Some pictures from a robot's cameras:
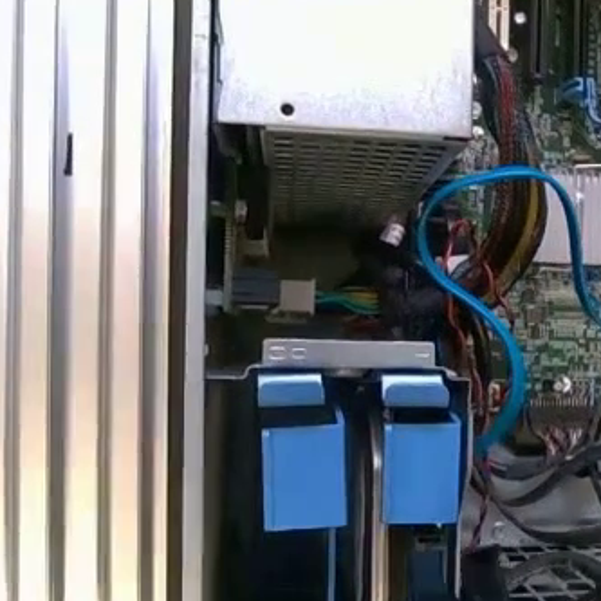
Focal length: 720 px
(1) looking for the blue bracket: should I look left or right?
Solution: Right.
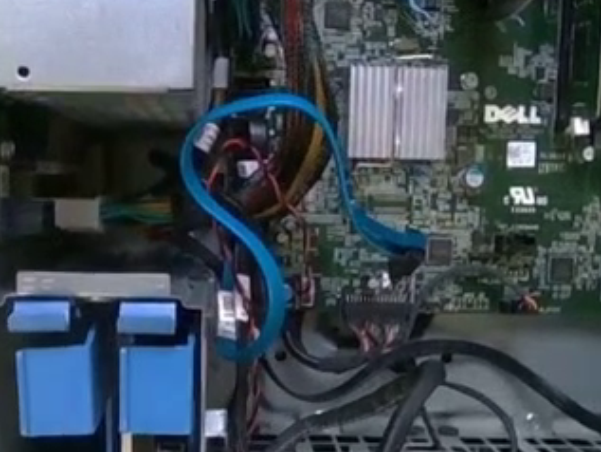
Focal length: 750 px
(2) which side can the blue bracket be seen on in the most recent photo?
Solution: Left.
